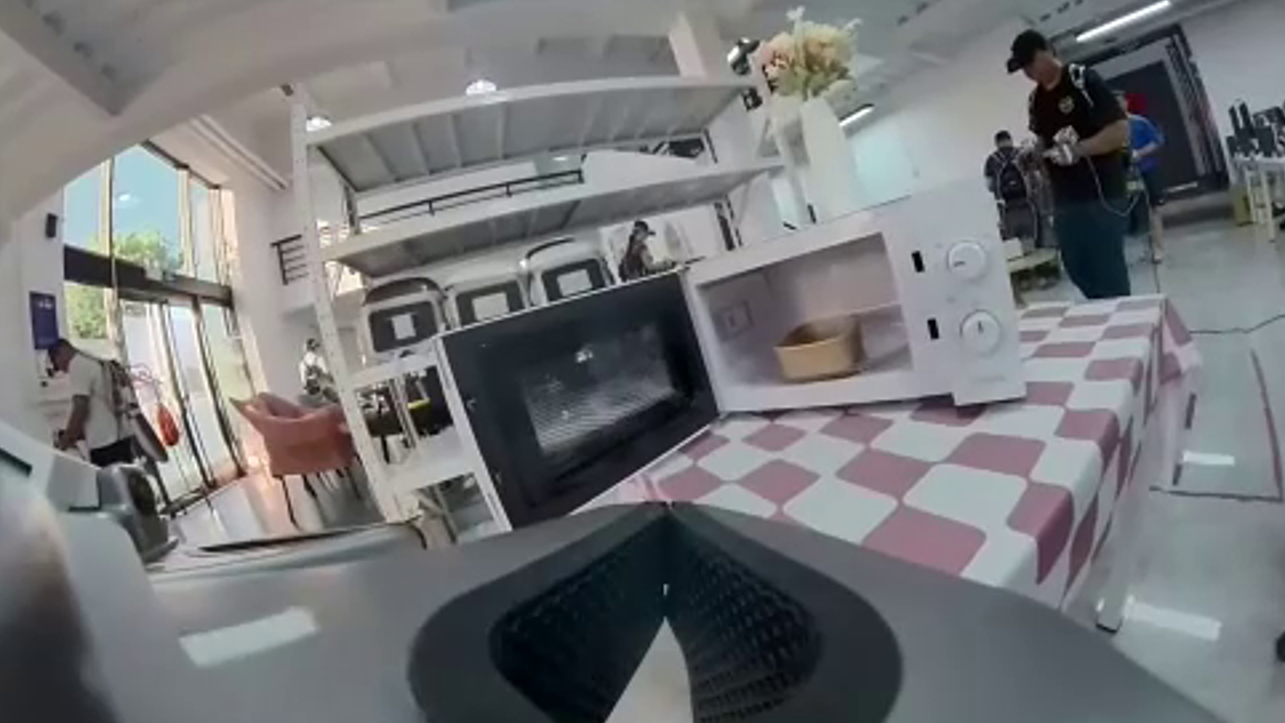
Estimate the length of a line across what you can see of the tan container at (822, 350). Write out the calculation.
Physical span ~ 11.7 cm
Edges: (777, 355), (861, 345)
Apparent span = sqrt((861 - 777)**2 + (355 - 345)**2) = 85 px
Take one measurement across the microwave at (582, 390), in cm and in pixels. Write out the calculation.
Physical span ~ 23.0 cm
Edges: (558, 303), (609, 485)
Apparent span = sqrt((609 - 558)**2 + (485 - 303)**2) = 189 px
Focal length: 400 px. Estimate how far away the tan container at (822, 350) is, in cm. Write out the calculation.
Depth = focal length * physical span / apparent span = 400 * 11.7 / 85 = 55.1 cm
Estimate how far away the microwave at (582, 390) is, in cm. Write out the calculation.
Depth = focal length * physical span / apparent span = 400 * 23.0 / 189 = 48.7 cm
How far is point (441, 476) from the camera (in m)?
1.21
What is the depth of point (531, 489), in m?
0.40
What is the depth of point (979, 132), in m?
3.32
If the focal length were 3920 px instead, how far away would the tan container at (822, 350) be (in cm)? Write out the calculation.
Depth = focal length * physical span / apparent span = 3920 * 11.7 / 85 = 539.6 cm
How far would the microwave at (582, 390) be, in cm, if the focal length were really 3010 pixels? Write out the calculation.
Depth = focal length * physical span / apparent span = 3010 * 23.0 / 189 = 366.3 cm
